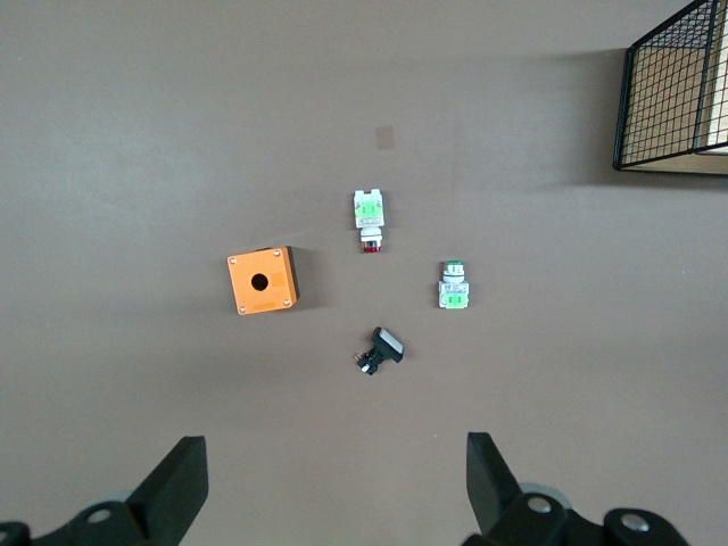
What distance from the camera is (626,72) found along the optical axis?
570 mm

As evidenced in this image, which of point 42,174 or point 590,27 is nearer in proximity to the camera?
point 590,27

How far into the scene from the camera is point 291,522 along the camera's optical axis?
2.207 feet

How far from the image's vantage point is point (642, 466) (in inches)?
25.49

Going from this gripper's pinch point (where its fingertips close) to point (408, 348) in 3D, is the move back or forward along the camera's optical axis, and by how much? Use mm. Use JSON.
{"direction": "forward", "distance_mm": 466}

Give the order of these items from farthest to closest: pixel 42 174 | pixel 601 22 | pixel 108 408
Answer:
pixel 108 408, pixel 42 174, pixel 601 22

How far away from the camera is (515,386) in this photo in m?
0.634

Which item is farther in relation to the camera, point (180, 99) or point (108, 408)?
point (108, 408)

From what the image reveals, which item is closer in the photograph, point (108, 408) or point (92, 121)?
point (92, 121)

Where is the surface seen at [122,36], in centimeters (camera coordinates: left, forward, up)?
(32.5, 57.9, 32.0)

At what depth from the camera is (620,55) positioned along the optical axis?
0.571 m

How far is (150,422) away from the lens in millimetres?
654

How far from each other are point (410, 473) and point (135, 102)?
0.653 metres

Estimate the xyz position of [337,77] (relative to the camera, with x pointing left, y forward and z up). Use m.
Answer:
(0.040, 0.582, 0.265)

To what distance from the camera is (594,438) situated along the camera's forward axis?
643mm

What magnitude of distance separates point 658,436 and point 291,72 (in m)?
0.732

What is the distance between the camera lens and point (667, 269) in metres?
0.607

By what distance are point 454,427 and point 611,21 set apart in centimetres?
58.8

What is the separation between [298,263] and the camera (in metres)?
0.617

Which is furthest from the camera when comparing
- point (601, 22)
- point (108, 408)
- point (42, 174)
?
point (108, 408)

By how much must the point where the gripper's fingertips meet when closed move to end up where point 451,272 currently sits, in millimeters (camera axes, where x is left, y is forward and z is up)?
(-122, 426, 70)

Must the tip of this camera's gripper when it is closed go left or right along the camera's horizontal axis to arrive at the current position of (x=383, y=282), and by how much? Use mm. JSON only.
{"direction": "right", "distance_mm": 33}

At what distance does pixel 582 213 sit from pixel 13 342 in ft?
2.741

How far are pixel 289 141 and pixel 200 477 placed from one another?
517 mm

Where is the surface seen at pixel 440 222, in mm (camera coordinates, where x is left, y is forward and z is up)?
(-100, 605, 76)

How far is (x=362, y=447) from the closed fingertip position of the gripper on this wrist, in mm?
524

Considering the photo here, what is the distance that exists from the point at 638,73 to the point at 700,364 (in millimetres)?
412
